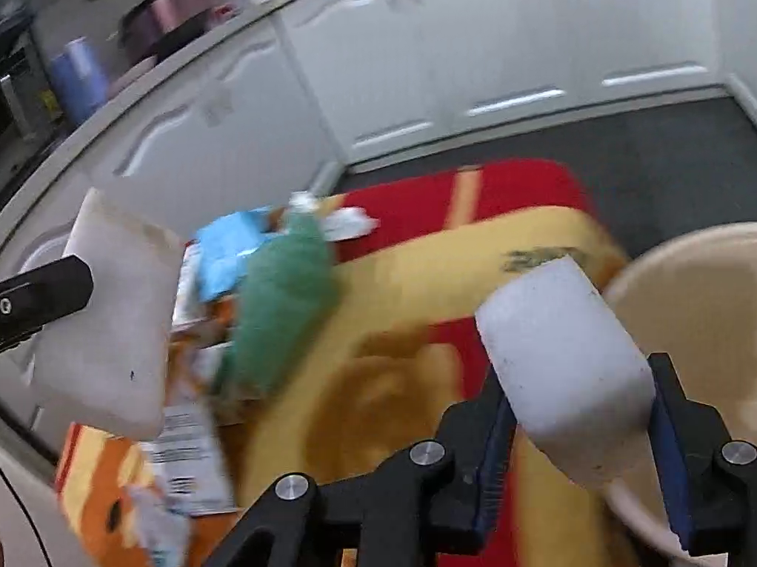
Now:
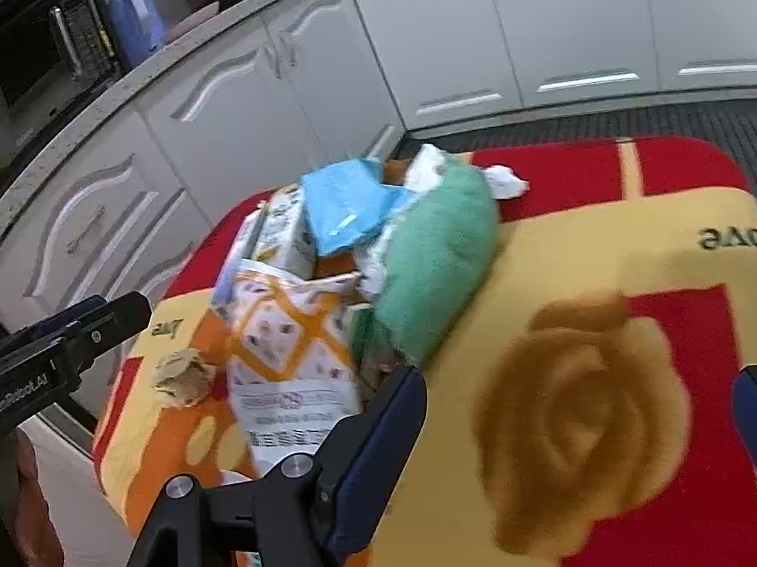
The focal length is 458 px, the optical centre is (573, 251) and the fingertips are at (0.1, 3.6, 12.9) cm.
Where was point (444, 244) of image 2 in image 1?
[276, 288]
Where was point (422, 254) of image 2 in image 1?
[259, 297]
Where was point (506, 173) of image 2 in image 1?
[357, 213]
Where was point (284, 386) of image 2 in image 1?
[164, 412]
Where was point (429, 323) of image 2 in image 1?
[270, 356]
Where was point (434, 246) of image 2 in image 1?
[268, 290]
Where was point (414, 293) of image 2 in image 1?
[253, 332]
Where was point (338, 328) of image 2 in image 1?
[195, 364]
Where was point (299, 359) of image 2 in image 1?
[170, 390]
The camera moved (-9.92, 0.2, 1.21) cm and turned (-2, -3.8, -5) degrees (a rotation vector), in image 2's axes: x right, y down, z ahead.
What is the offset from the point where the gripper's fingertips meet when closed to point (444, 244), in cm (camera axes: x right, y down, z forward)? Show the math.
Match in image 1: (276, 288)
Lens distortion: too large to triangulate
Depth ≈ 24.6 cm
Right of the camera ≈ -7.1 cm
Down from the camera ≈ -0.4 cm
From the fingertips = (right, down, depth) − fingertips = (-7.1, -0.4, 24.6) − (0.1, 3.6, 12.9) = (-7.2, -4.0, 11.7) cm
Between the fingers? no
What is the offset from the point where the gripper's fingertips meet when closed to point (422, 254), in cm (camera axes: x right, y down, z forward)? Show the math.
Match in image 1: (259, 297)
Lens distortion: too large to triangulate
Depth ≈ 23.9 cm
Right of the camera ≈ -8.2 cm
Down from the camera ≈ 0.2 cm
From the fingertips = (right, down, depth) − fingertips = (-8.2, 0.2, 23.9) − (0.1, 3.6, 12.9) = (-8.3, -3.4, 11.0) cm
Between the fingers? no
